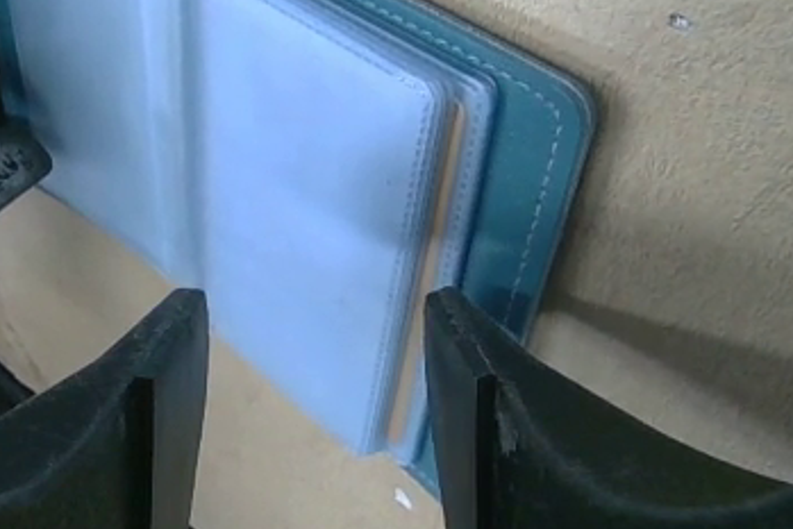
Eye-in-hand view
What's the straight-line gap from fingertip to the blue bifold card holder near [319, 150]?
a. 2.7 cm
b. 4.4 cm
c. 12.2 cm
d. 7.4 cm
a.
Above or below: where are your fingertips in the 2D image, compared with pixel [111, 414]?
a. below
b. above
b.
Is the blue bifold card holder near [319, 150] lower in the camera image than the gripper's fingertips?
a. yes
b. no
b.
